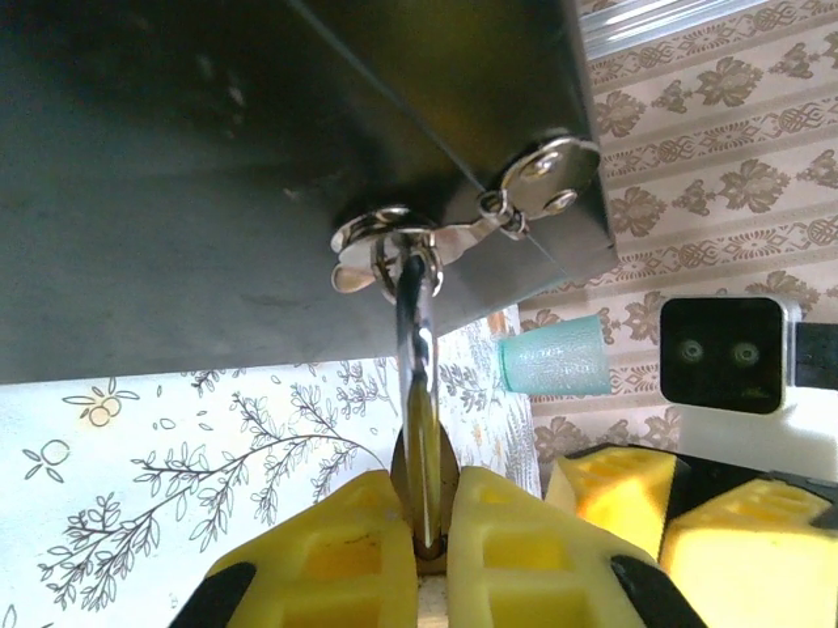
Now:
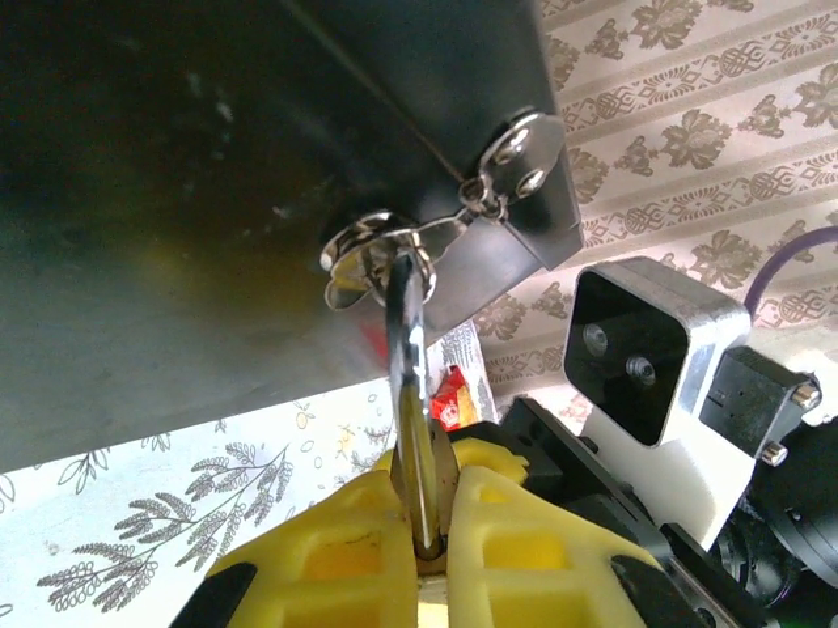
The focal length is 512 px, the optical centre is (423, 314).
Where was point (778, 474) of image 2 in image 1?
out of view
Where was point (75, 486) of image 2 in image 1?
[200, 543]
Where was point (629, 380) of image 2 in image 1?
moved
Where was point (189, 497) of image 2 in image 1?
hidden
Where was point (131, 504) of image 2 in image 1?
hidden
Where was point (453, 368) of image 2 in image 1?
hidden
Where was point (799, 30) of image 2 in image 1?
out of view
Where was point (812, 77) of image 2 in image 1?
out of view
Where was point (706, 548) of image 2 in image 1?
out of view
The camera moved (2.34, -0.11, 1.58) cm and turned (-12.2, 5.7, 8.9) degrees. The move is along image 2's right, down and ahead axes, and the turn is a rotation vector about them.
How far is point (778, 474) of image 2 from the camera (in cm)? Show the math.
Same point in image 1: out of view, so can't triangulate
Depth by eye ≈ 17.4 cm
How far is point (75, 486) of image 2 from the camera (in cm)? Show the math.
Same point in image 1: (200, 543)
Lens distortion: small
Without the rotation = (200, 543) rotated by (12.2, -5.7, -8.9) degrees = (186, 463)
Parallax in x = 186 - 75 = 111 px
Pixels from centre = 186 - 423 = -237 px
Depth = (focal length · move right - pixels from centre · move ahead) / parallax = (512 · 2.34 - (-237) · 1.58) / 111 = (1198.08 - (-374.46)) / 111 = 1572.54 / 111 = 14.2 cm
